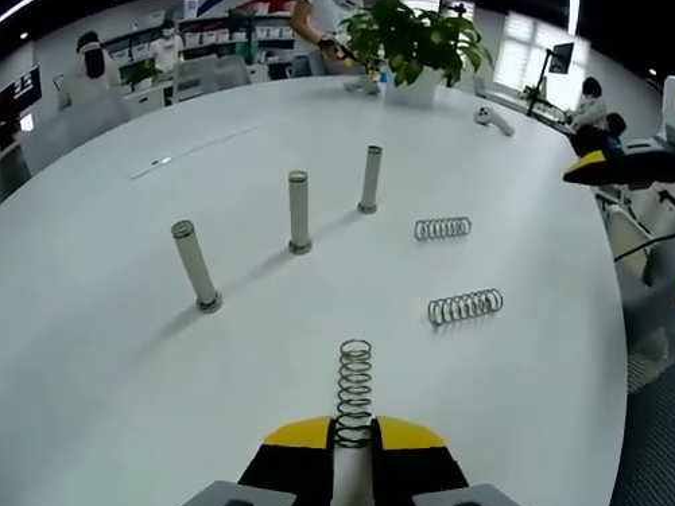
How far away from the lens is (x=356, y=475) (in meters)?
0.094

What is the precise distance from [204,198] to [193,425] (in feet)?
0.708

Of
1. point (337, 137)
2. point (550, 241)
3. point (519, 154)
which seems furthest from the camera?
point (519, 154)

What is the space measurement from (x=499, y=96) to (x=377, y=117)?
324.3cm

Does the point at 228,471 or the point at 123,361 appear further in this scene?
the point at 123,361

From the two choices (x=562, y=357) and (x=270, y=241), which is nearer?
(x=562, y=357)

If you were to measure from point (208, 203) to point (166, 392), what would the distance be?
0.601 feet

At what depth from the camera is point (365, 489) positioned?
0.290 feet

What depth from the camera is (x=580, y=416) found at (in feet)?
0.338

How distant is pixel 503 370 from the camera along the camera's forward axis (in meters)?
0.133

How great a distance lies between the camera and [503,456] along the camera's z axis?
3.72 inches

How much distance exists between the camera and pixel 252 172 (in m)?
0.304

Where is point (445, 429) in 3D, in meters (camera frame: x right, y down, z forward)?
(0.051, 0.084, 0.109)

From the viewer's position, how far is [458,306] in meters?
0.164

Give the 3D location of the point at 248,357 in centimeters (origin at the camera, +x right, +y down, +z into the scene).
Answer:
(-4.8, 5.4, 13.7)

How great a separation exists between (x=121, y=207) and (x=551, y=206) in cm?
54.7

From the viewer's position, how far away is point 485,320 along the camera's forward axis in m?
0.161

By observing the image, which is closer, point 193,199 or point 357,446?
point 357,446

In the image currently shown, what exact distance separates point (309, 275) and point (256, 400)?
0.088 meters

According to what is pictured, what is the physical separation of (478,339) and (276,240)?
15.7 cm

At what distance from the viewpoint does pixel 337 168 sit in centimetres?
31.7

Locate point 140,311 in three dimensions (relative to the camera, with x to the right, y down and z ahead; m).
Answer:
(-0.132, 0.034, 0.154)

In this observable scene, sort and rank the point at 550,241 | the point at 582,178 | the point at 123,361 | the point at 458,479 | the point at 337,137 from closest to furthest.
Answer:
the point at 458,479
the point at 123,361
the point at 582,178
the point at 550,241
the point at 337,137
